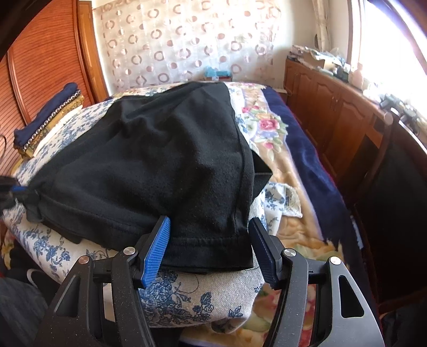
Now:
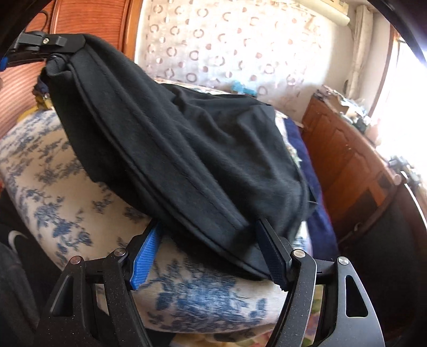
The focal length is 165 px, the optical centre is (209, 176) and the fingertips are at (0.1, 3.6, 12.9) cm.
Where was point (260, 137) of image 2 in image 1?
[196, 120]
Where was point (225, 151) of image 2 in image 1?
[155, 151]
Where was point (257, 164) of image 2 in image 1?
[183, 153]
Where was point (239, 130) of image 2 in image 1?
[172, 122]
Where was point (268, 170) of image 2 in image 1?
[193, 155]
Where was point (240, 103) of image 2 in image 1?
[184, 91]
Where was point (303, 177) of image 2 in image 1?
[245, 147]
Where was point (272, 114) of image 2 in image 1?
[218, 91]
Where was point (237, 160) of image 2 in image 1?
[164, 157]
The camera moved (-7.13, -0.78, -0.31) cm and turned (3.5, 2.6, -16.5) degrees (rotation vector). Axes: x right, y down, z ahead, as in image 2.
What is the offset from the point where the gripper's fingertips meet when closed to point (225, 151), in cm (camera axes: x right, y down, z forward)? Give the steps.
Same point in image 1: (155, 151)
Lens distortion: small
Without the rotation = (155, 151) rotated by (-3.5, -2.6, 16.5) degrees = (155, 145)
Shift in x = 155 − 225 = -70 px
Pixels from centre = 155 − 209 = -54 px
Depth = (focal length × move right − pixels from centre × move ahead) ÷ shift = (165 × (-7.13) − (-54) × (-0.31)) ÷ (-70) = (-1176.45 − 16.74) ÷ (-70) = -1193.19 ÷ (-70) = 17.0 cm
Right of the camera = (x − centre x) × depth ÷ focal length = (225 − 209) × 17.0 ÷ 165 = 1.6 cm
Down from the camera = (y − centre y) × depth ÷ focal length = (151 − 176) × 17.0 ÷ 165 = -2.6 cm
Offset = (right, down, depth) − fingertips = (1.6, -2.6, 17.0) − (0.1, 3.6, 12.9) = (1.5, -6.2, 4.1) cm
Between the fingers? no
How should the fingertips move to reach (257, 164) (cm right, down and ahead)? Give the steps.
Same point in image 1: (183, 153)
Lens distortion: small
Without the rotation = (183, 153) rotated by (-3.5, -2.6, 16.5) degrees = (182, 155)
Shift in x = 182 − 257 = -75 px
Pixels from centre = 182 − 209 = -27 px
Depth = (focal length × move right − pixels from centre × move ahead) ÷ shift = (165 × (-7.13) − (-27) × (-0.31)) ÷ (-75) = (-1176.45 − 8.37) ÷ (-75) = -1184.82 ÷ (-75) = 15.8 cm
Right of the camera ≈ 4.8 cm
Down from the camera ≈ -1.2 cm
Offset = (right, down, depth) − fingertips = (4.8, -1.2, 15.8) − (0.1, 3.6, 12.9) = (4.7, -4.8, 2.9) cm
Between the fingers? no
